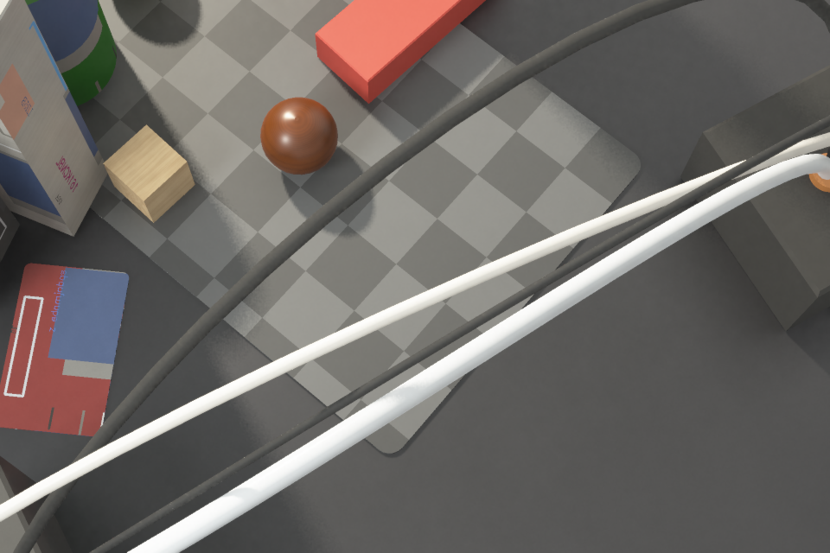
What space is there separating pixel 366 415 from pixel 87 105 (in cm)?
33.3

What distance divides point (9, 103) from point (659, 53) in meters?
0.353

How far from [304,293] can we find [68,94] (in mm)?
154

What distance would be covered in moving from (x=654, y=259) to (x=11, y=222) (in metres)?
0.330

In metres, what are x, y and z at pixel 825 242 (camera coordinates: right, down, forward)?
(0.195, -0.016, 0.641)

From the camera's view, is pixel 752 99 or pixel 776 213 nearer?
pixel 776 213

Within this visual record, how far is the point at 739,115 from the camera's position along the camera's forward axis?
2.176ft

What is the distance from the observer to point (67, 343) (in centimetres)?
67.9

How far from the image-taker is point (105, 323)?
2.239 feet

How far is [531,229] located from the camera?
702mm

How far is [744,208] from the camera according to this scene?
25.98 inches

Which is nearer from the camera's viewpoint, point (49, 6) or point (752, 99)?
point (49, 6)

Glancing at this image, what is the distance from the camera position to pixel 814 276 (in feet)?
2.086

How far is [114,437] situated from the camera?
0.664m

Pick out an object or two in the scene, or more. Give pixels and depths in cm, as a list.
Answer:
- block (150, 173): 67.7 cm

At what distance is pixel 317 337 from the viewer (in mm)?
681

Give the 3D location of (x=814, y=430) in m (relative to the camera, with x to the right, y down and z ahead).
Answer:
(0.198, 0.077, 0.671)
